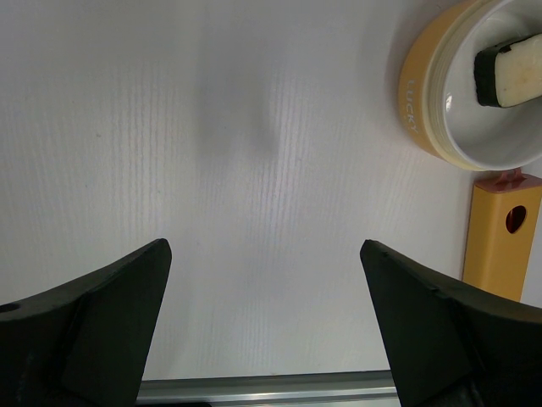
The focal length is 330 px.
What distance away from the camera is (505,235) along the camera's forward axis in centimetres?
28.7

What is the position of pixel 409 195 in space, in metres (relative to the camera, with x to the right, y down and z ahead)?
(0.119, -0.010, 0.286)

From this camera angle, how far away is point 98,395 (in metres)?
0.087

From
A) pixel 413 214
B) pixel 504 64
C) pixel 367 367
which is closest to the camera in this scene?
pixel 504 64

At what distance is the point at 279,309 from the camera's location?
0.311 meters

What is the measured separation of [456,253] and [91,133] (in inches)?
13.11

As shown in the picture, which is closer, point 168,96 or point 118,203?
point 168,96

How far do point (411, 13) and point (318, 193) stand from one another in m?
0.146

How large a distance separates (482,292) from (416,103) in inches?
6.68

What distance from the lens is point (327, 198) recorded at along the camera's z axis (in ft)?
0.903

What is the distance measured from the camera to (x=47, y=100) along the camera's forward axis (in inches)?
8.51

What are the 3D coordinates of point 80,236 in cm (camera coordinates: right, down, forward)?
(-14.9, 2.3, 25.4)

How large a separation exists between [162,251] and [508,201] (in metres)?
0.281

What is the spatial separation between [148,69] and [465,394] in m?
0.234

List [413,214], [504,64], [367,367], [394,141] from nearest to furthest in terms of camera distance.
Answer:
[504,64] < [394,141] < [413,214] < [367,367]

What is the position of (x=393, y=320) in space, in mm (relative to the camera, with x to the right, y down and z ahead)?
(42, 40, 115)

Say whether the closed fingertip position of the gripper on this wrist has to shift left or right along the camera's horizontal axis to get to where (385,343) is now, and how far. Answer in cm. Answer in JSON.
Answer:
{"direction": "right", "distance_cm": 4.5}

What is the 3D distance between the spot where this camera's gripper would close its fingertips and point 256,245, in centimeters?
13.3

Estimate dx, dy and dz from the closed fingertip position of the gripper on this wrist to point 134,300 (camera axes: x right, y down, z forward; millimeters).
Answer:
(-44, 12, -41)

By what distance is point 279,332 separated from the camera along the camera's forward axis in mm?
320

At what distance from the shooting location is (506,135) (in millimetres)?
250

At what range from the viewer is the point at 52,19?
7.90 inches

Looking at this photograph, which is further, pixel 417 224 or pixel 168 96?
pixel 417 224

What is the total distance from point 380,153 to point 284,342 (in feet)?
0.662

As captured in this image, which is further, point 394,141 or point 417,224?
point 417,224

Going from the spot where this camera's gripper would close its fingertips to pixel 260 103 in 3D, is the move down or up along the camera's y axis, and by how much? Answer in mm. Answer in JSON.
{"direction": "up", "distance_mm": 94}

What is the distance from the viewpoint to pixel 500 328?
0.062 m
